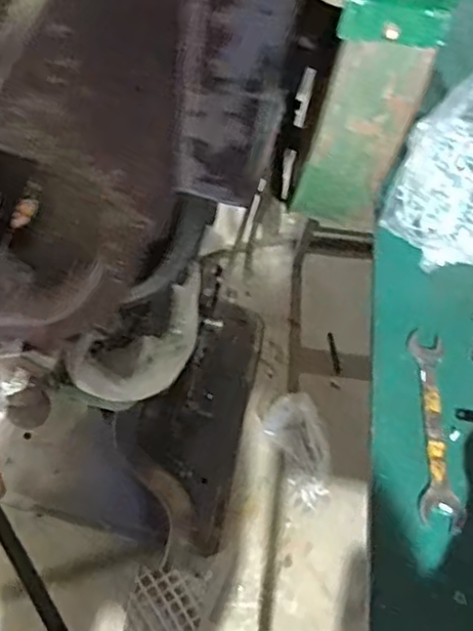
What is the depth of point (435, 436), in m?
0.664
